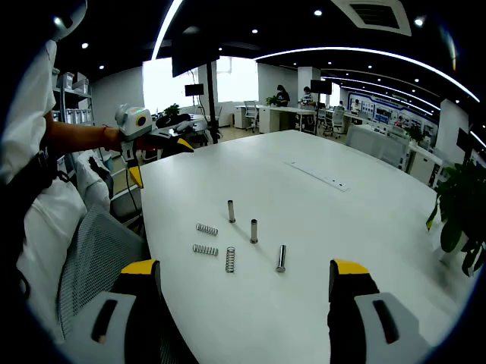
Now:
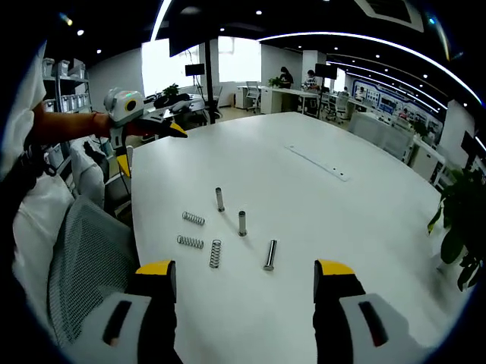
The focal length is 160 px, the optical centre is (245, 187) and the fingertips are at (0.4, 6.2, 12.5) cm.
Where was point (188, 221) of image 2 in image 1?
[202, 232]
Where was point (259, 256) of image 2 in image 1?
[270, 260]
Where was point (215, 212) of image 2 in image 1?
[226, 223]
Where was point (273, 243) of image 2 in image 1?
[283, 247]
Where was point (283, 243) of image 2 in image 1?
[291, 247]
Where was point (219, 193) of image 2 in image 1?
[230, 205]
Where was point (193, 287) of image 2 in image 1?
[209, 291]
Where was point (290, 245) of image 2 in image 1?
[298, 249]
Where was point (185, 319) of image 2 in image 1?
[203, 322]
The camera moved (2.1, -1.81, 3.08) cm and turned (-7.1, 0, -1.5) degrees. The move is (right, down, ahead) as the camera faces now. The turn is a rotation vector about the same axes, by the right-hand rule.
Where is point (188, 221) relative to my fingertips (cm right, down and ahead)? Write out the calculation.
Same point in image 1: (202, 232)
Lens distortion: too large to triangulate
Estimated depth ≈ 32.3 cm
Right of the camera ≈ -12.2 cm
Down from the camera ≈ 7.3 cm
From the fingertips = (right, down, depth) - fingertips = (-12.2, 7.3, 32.3) - (0.4, 6.2, 12.5) = (-12.6, 1.1, 19.8) cm
Would the fingertips close on that exact spot? no
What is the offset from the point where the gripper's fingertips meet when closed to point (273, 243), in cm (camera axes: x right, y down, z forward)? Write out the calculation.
Same point in image 1: (283, 247)
Lens distortion: too large to triangulate
Estimated depth ≈ 27.7 cm
Right of the camera ≈ 5.1 cm
Down from the camera ≈ 10.1 cm
From the fingertips = (right, down, depth) - fingertips = (5.1, 10.1, 27.7) - (0.4, 6.2, 12.5) = (4.7, 3.9, 15.2) cm
Would the fingertips close on that exact spot? no
